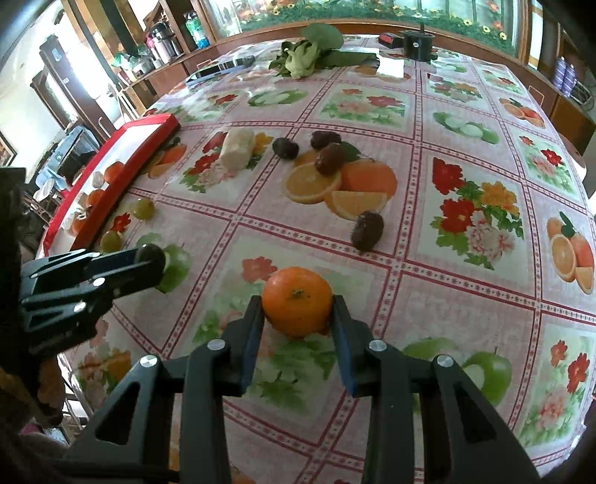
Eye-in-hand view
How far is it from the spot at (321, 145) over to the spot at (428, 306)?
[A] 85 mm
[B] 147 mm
B
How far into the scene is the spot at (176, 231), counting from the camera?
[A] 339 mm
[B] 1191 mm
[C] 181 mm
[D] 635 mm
C
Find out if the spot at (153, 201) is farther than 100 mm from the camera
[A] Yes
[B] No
A
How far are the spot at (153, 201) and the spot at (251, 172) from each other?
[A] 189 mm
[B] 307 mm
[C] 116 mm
C
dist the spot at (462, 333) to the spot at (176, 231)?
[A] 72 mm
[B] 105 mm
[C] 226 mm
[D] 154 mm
C
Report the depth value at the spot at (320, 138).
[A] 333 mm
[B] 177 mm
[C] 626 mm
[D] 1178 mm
B
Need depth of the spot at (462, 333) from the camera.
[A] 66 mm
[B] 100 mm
B
